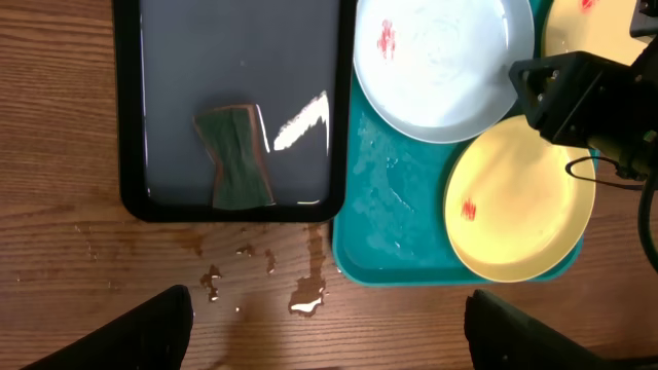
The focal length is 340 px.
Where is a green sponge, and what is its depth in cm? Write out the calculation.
Pixel: (227, 126)
Endpoints: (225, 107), (242, 209)
Size in the image = sqrt((242 - 225)**2 + (209 - 107)**2) = 103 px
True size ~ 9.0 cm
Distance from the camera = focal length * true size / size in the image = 340 * 9.0 / 103 = 29.7 cm
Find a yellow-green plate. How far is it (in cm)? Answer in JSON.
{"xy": [517, 207], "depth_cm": 37.4}
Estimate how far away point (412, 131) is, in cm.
33.1
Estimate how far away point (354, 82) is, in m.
0.319
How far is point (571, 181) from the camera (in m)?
0.379
